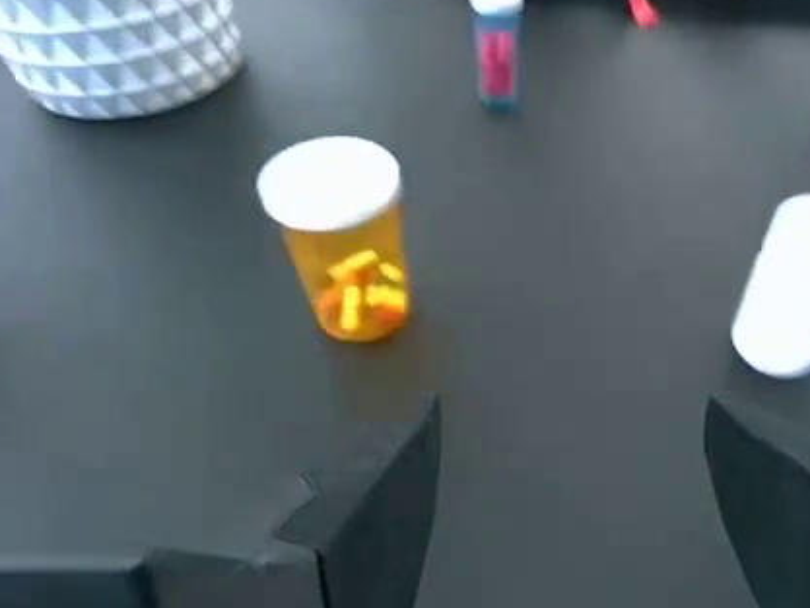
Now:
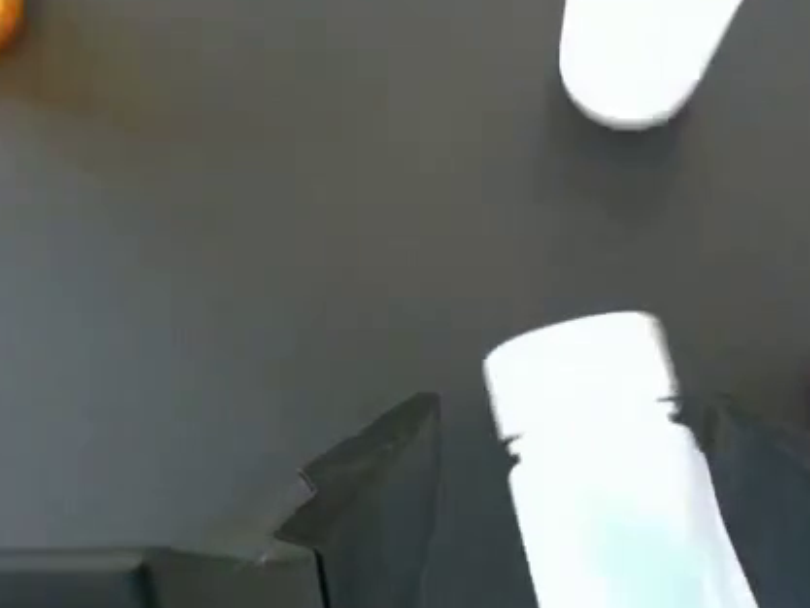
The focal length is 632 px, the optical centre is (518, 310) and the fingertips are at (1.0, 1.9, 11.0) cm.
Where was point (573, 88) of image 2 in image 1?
[748, 352]
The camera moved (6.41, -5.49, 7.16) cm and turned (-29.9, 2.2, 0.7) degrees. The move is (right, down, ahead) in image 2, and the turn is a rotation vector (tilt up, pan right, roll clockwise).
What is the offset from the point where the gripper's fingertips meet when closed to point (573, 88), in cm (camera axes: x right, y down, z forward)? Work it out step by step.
In image 1: (748, 352)
Lens distortion: small
Without the rotation = (748, 352) rotated by (29.9, -2.2, -0.7) degrees = (743, -1)
Shift in x = 743 − 573 = 170 px
Pixels from centre = 743 − 518 = 225 px
Depth = (focal length × move right − pixels from centre × move ahead) ÷ shift = (632 × 6.41 − 225 × 7.16) ÷ 170 = (4051.12 − 1611) ÷ 170 = 2440.12 ÷ 170 = 14.4 cm
Right of the camera = (x − centre x) × depth ÷ focal length = (573 − 518) × 14.4 ÷ 632 = 1.3 cm
Down from the camera = (y − centre y) × depth ÷ focal length = (88 − 310) × 14.4 ÷ 632 = -5.1 cm
Offset = (right, down, depth) − fingertips = (1.3, -5.1, 14.4) − (1.0, 1.9, 11.0) = (0.3, -7.0, 3.4) cm
Between the fingers? no
